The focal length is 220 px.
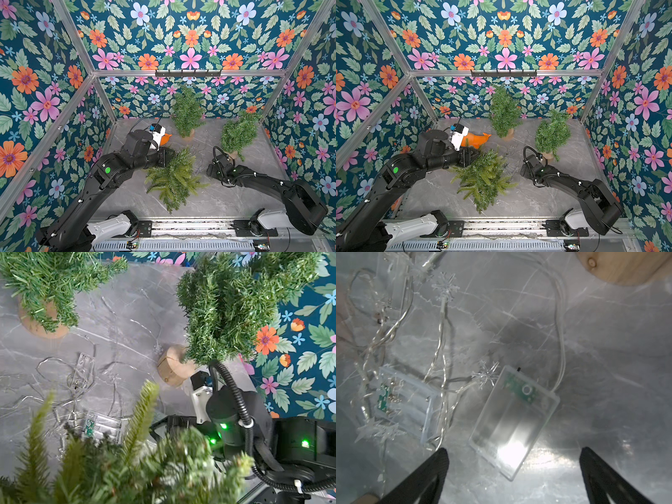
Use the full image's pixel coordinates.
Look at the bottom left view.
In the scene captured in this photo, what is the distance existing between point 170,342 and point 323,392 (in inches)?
18.61

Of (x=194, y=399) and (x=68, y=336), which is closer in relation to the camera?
(x=194, y=399)

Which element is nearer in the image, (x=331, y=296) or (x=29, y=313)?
(x=29, y=313)

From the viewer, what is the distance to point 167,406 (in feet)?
1.853

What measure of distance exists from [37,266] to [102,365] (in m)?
0.242

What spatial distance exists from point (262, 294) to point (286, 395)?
1.732 ft

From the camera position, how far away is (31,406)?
0.409 meters

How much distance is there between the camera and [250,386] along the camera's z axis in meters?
0.786

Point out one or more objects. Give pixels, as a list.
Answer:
- string light [83, 379]

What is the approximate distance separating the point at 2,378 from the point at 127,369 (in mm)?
256

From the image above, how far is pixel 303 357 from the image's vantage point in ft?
2.353

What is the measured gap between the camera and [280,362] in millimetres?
775

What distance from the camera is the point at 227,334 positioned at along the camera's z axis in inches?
15.48

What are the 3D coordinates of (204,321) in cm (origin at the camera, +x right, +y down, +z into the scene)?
(6.0, -8.8, 39.9)

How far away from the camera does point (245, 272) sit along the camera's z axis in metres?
0.363

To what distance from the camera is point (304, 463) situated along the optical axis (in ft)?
0.901

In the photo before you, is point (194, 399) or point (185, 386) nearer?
point (194, 399)

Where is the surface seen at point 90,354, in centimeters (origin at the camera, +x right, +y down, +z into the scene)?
(-18.3, -5.0, 52.1)
